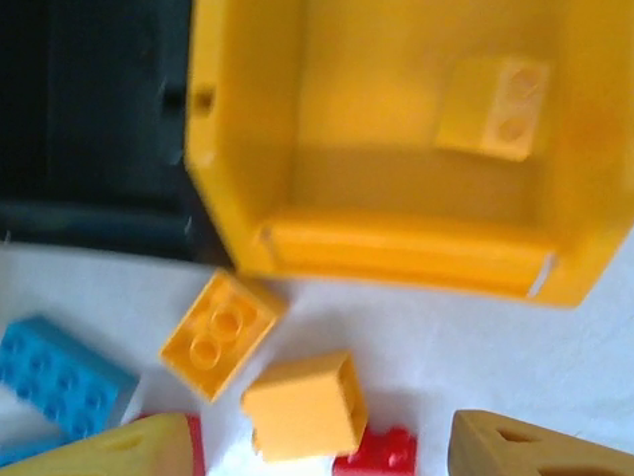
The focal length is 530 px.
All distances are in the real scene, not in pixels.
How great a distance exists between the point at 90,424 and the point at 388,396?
0.135m

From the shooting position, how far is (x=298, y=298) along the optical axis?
0.753 ft

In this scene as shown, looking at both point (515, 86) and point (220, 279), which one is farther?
point (220, 279)

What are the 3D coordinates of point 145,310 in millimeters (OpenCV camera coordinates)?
(-81, 34, 247)

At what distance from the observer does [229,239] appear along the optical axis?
18.1 centimetres

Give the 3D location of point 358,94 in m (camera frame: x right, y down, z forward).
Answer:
(0.017, -0.058, 0.212)

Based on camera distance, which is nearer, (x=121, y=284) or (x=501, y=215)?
(x=501, y=215)

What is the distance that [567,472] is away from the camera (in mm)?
71

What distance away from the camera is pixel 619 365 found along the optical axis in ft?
0.666

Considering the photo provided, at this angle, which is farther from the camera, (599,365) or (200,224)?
(599,365)

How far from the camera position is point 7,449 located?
25.3cm

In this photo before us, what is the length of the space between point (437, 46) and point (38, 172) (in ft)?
0.609

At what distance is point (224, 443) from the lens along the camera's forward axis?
9.59 inches

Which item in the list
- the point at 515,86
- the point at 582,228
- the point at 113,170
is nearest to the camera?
the point at 582,228

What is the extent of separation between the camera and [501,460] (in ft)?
0.233

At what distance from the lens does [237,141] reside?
160mm

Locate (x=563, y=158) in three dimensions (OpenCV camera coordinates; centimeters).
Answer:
(8.3, -2.7, 17.7)

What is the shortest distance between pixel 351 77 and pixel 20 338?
0.190m

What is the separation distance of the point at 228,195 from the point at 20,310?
16.7 centimetres

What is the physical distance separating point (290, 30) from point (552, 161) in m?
0.108

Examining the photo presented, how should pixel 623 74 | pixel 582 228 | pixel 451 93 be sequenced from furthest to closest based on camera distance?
pixel 451 93, pixel 582 228, pixel 623 74

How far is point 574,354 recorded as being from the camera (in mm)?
206

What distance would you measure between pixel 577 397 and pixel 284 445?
11.7cm
